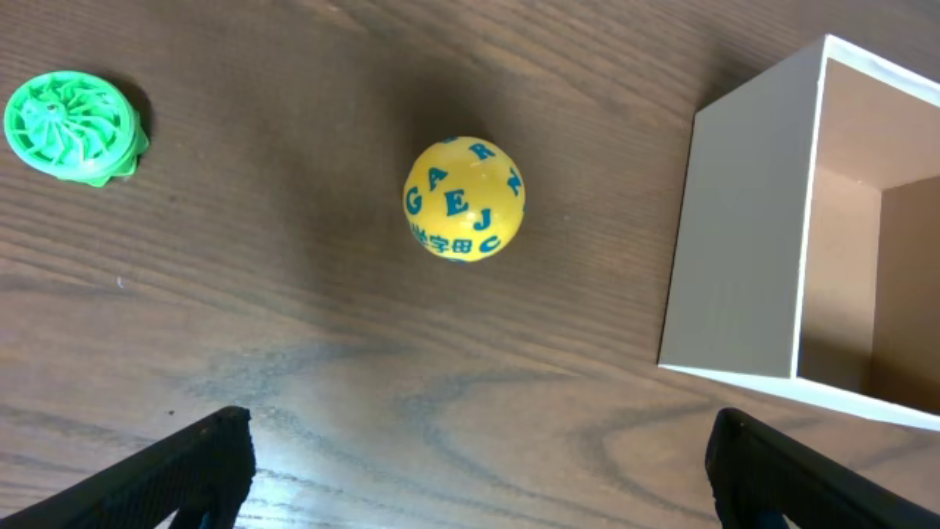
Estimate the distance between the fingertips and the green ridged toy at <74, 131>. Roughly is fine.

25 cm.

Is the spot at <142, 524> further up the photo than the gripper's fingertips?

No.

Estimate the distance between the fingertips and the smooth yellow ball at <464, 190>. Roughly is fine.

15 cm.

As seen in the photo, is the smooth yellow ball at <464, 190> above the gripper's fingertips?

Yes.

